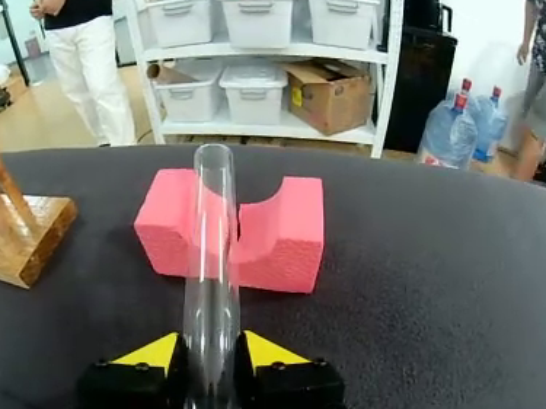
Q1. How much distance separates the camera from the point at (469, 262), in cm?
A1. 16.3 centimetres

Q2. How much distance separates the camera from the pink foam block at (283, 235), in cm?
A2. 12.5 centimetres

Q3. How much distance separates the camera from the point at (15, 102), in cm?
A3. 259.2 centimetres

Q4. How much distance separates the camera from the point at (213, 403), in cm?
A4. 8.8 centimetres

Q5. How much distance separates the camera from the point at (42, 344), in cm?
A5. 11.2 centimetres

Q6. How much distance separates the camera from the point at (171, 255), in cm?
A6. 14.1 centimetres

